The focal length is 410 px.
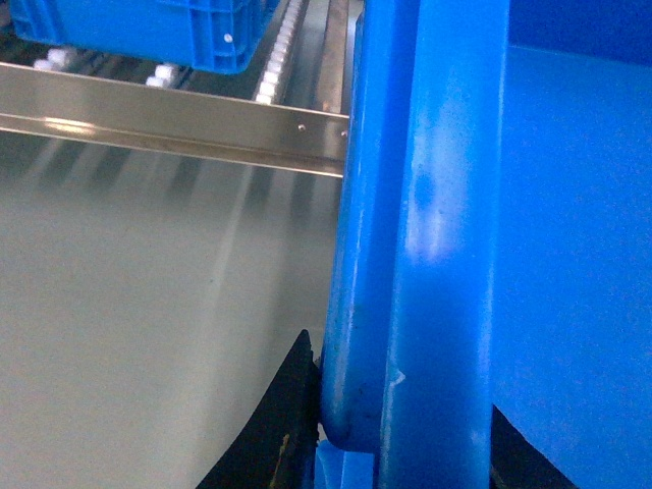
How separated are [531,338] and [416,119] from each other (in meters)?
0.184

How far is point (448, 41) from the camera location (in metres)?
0.068

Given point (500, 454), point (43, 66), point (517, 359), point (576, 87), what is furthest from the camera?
point (43, 66)

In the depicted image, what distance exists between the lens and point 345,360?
7.3cm

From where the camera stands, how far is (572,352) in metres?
0.212

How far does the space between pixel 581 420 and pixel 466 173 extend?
0.198 m

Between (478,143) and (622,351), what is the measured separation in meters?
0.213

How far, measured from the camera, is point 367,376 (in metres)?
0.072

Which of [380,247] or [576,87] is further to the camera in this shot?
[576,87]

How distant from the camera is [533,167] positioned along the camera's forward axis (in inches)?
9.29

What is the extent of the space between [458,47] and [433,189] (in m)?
0.025

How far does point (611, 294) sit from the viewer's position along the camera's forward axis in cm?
22.5

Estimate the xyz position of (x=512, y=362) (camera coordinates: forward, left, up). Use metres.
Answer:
(0.211, -0.091, -0.056)

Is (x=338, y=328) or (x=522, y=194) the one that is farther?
(x=522, y=194)

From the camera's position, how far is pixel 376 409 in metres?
0.070

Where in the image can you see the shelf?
(204, 126)

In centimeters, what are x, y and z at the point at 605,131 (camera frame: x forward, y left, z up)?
(24.8, -16.3, 7.4)

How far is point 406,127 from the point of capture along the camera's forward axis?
2.78 inches
